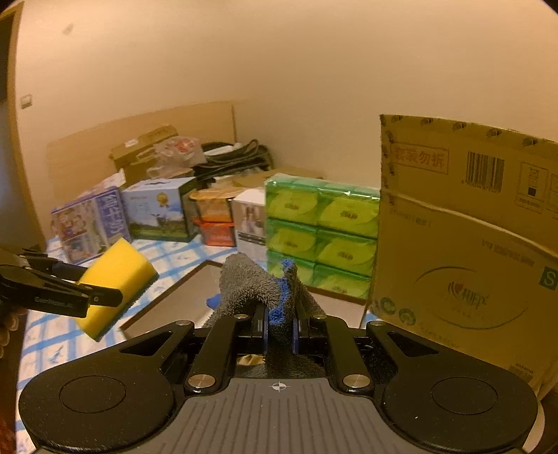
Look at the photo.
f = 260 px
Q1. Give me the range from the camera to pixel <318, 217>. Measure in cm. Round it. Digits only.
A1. 54

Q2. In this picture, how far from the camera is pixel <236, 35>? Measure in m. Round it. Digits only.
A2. 1.45

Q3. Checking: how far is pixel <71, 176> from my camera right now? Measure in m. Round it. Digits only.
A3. 1.24

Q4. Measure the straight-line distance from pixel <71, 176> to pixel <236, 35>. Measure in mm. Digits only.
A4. 1409

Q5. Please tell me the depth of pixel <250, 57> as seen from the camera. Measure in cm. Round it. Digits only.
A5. 143

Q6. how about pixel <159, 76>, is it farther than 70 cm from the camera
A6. Yep

